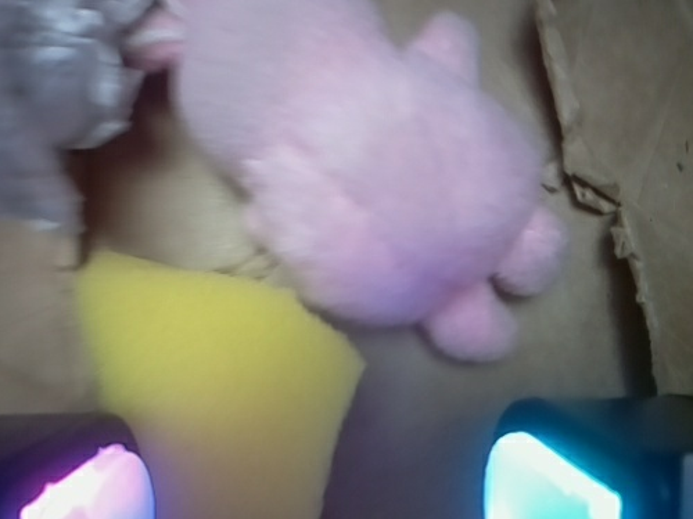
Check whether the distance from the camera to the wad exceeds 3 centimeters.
yes
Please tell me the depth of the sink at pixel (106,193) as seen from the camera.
not in this picture
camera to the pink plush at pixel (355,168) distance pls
6.4 centimeters
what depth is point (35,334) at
8.6 centimeters
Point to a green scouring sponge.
not in the image
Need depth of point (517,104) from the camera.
10.0 centimeters
